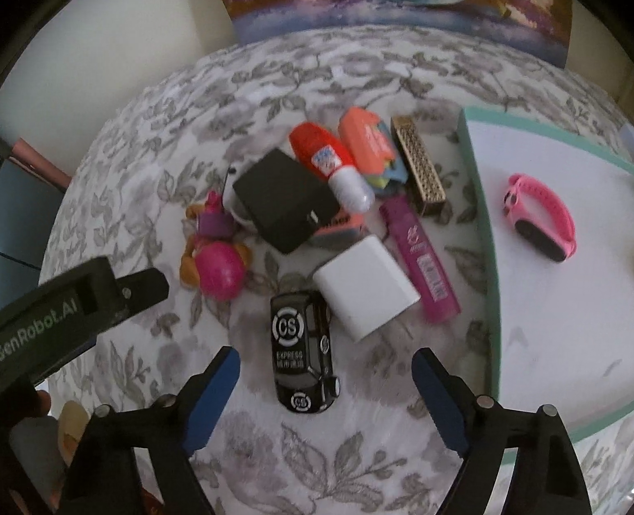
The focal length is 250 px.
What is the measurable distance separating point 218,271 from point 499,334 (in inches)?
6.21

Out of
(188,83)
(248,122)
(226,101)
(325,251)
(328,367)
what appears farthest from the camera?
(188,83)

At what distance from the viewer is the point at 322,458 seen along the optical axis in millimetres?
119

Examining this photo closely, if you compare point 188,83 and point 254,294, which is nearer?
point 254,294

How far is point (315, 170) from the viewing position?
14.1 cm

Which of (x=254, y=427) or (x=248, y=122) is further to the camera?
(x=248, y=122)

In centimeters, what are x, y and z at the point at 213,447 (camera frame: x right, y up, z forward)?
(-7.9, -13.8, 13.5)

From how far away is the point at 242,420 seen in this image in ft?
0.454

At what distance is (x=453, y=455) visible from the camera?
100 mm

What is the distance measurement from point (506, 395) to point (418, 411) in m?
0.058

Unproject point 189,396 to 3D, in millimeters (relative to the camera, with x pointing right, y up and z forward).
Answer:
(-43, -45, 66)

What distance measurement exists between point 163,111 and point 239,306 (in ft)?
1.254

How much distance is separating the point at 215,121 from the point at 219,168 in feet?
0.277

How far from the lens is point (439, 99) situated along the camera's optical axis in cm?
18.3

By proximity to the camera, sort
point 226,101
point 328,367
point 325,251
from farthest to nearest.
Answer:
point 226,101 > point 325,251 > point 328,367

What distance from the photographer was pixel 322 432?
0.125m

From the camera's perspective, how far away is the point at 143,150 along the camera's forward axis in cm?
28.4

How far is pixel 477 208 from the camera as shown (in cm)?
13.5

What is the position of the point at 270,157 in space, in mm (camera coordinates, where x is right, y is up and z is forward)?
(-28, 61, 142)

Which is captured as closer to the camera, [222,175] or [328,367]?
[328,367]

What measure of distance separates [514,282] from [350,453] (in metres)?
0.149

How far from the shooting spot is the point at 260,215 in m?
0.125

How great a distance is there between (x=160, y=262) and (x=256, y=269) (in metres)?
0.105
